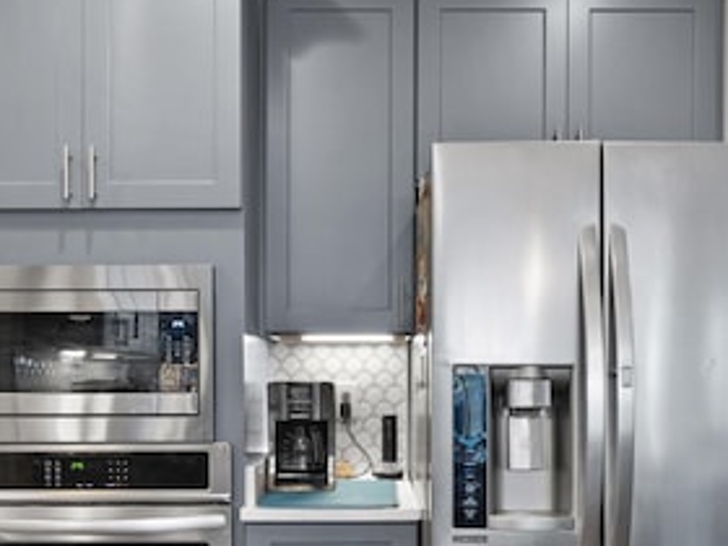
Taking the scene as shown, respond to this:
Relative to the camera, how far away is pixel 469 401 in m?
2.39

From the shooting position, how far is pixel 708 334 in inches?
93.4

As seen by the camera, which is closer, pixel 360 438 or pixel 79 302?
pixel 79 302

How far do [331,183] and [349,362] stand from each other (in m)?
0.66

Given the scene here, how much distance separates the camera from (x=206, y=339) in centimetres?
273

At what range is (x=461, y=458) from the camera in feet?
7.83

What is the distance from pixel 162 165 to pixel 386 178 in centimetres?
76

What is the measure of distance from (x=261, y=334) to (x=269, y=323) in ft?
0.14

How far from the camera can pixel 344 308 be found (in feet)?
10.4

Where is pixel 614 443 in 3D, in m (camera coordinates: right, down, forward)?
(0.59, 0.40, 2.30)

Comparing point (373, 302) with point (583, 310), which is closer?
point (583, 310)

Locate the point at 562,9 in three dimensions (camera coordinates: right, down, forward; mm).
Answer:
(635, -834, 3249)

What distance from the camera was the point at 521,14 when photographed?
10.7 feet

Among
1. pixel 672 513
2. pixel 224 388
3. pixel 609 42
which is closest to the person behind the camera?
pixel 672 513

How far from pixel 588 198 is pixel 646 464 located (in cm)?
66

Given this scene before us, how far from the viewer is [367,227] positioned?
3.19 metres

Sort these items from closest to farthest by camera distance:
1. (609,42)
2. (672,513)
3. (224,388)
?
(672,513) → (224,388) → (609,42)

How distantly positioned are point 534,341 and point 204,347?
0.92 m

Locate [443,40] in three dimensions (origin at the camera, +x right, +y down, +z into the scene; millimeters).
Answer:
(253, -735, 3243)

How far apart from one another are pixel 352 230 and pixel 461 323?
0.86 meters

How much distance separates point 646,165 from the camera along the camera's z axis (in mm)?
2424

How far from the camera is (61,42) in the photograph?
2.81 m

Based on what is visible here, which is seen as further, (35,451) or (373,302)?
(373,302)
